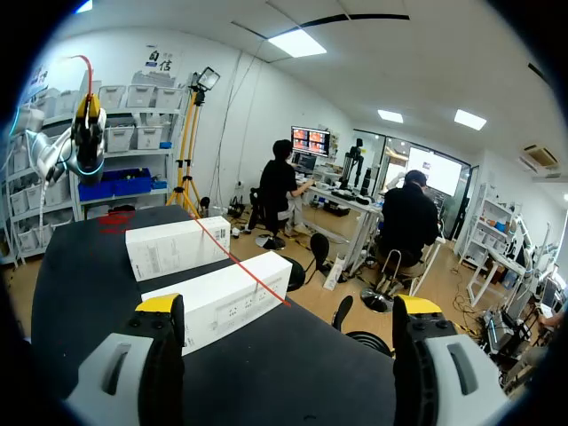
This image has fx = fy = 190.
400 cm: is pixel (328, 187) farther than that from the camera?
nope
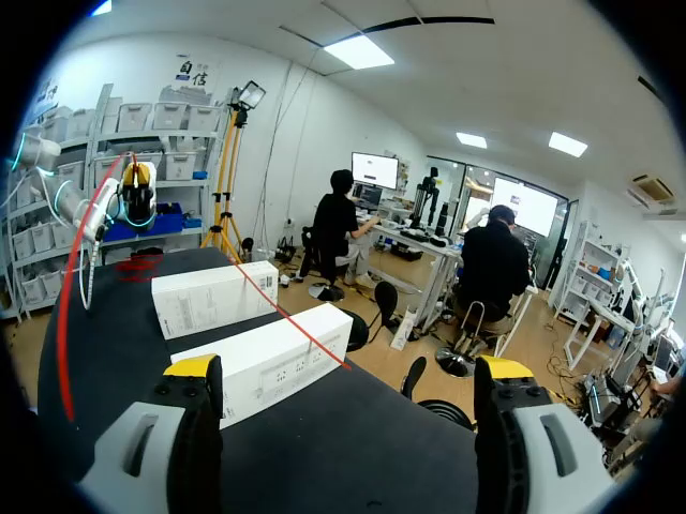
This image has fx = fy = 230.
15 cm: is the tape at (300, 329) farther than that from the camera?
yep
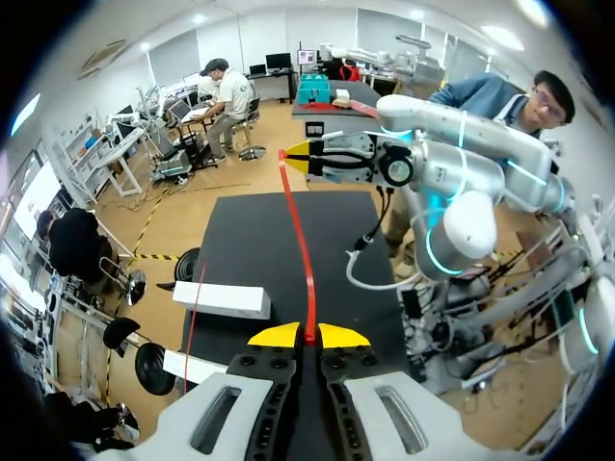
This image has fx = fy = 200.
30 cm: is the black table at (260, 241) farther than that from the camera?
yep
